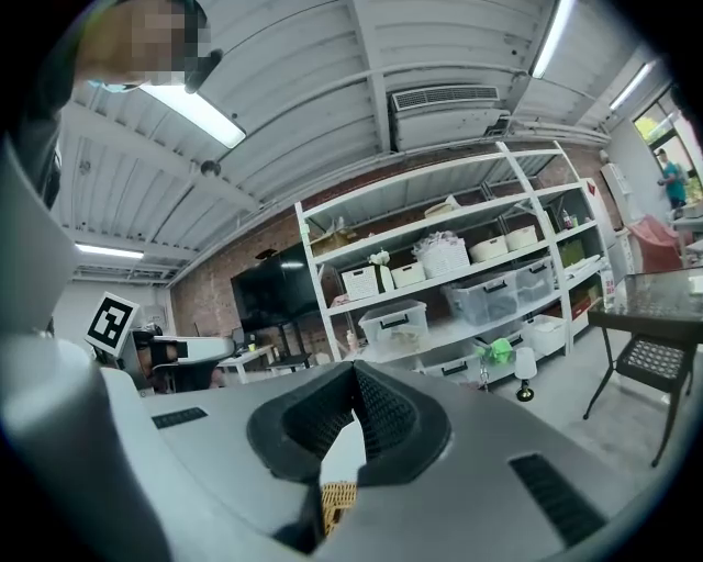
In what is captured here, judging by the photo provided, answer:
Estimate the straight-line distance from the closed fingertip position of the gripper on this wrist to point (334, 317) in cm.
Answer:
183.8

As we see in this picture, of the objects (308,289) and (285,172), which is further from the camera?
(285,172)

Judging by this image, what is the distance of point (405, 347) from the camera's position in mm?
982

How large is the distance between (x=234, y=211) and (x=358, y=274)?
2467 millimetres

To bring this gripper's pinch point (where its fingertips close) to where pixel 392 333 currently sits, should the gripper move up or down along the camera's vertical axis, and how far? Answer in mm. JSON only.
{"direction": "down", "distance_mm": 281}

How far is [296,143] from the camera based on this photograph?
61.54 inches

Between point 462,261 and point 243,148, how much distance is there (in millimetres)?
2440

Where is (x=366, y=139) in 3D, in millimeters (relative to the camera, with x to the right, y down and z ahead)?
(160, -1825, 1789)

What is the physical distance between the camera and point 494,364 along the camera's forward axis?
0.874 meters

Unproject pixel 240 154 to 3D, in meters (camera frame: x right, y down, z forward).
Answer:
(-1.296, -1.427, 1.396)

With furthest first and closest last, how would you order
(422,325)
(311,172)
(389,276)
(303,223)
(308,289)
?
(311,172) → (308,289) → (303,223) → (389,276) → (422,325)

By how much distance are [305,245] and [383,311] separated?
0.878 m

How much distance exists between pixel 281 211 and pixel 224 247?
131.9cm

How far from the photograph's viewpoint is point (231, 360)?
1.462 meters

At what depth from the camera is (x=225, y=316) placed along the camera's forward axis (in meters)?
2.354

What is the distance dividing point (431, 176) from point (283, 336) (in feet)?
7.121

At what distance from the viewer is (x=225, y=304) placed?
236.6 centimetres

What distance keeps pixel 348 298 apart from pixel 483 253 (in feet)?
3.794

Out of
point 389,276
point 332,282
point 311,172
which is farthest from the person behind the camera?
point 311,172

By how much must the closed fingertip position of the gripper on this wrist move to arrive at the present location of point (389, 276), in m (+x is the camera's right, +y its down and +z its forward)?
(0.269, -0.078, 1.105)

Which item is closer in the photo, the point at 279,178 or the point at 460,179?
the point at 460,179

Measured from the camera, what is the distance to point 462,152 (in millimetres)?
1673

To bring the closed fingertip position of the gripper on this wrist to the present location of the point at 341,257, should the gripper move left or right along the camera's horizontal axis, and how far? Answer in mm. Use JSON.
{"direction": "left", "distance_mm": 101}

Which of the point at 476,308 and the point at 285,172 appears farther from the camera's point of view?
the point at 285,172

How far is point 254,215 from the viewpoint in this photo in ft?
7.141

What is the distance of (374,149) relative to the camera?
6.495 feet

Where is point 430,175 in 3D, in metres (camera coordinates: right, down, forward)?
(0.650, -0.895, 1.211)
